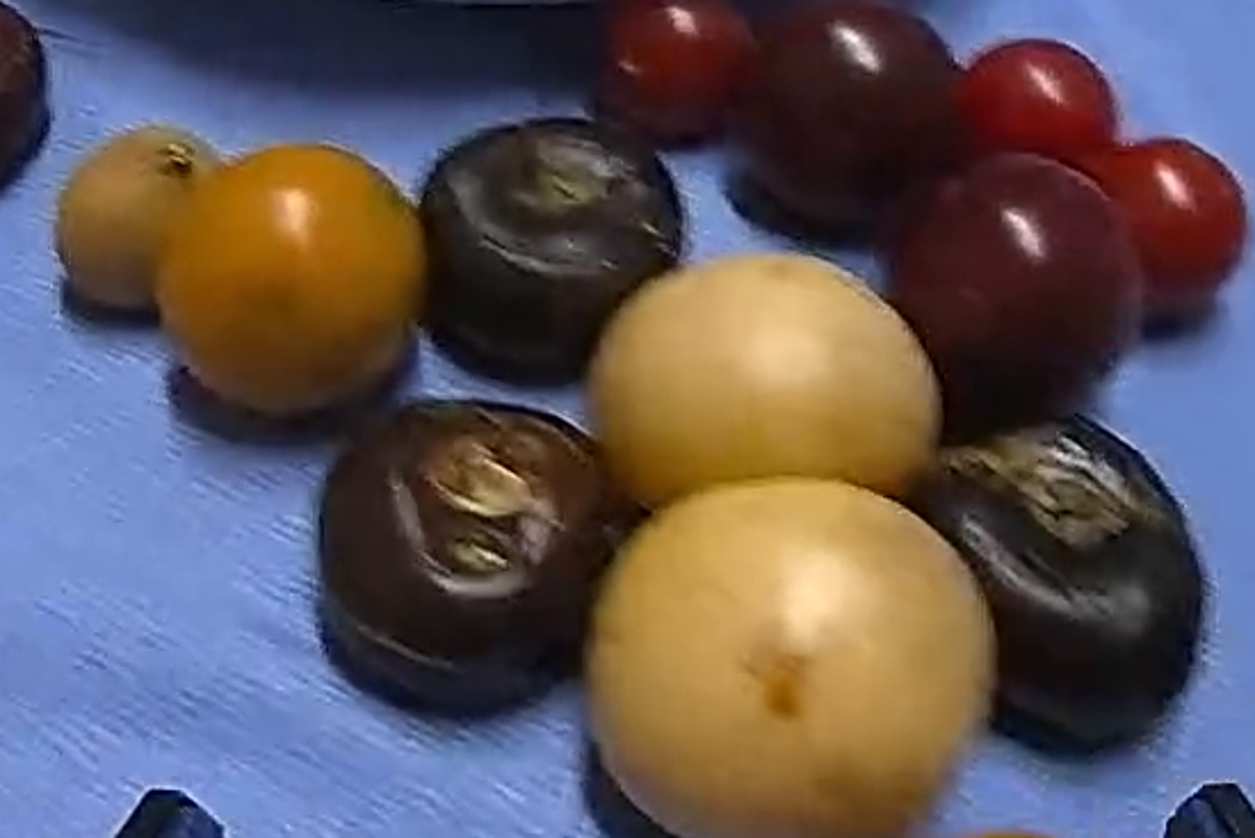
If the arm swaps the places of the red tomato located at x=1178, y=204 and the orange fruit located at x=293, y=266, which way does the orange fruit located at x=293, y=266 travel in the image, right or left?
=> right
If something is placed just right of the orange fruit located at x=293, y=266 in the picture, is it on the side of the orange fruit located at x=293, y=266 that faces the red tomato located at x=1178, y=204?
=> yes
